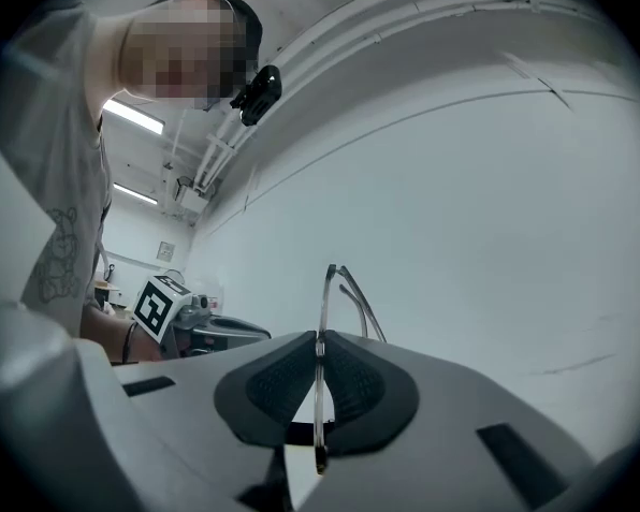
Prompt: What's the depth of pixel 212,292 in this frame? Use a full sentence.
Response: Pixel 212,292 appears at a camera distance of 1.31 m.

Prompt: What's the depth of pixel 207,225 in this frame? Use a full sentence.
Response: Pixel 207,225 appears at a camera distance of 2.82 m.

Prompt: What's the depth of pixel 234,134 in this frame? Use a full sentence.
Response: Pixel 234,134 appears at a camera distance of 1.30 m.

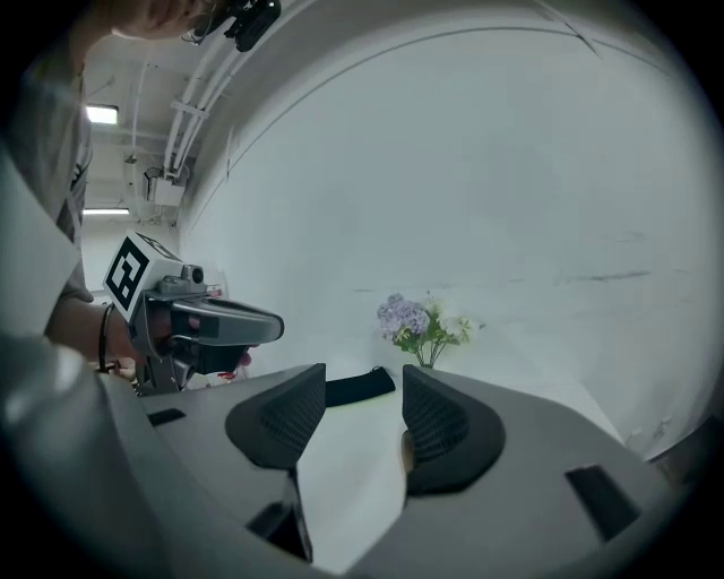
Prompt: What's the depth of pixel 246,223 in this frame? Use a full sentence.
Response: Pixel 246,223 appears at a camera distance of 0.91 m.

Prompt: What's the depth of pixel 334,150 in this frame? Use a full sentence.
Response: Pixel 334,150 appears at a camera distance of 0.56 m.

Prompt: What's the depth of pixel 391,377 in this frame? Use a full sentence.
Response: Pixel 391,377 appears at a camera distance of 0.53 m.

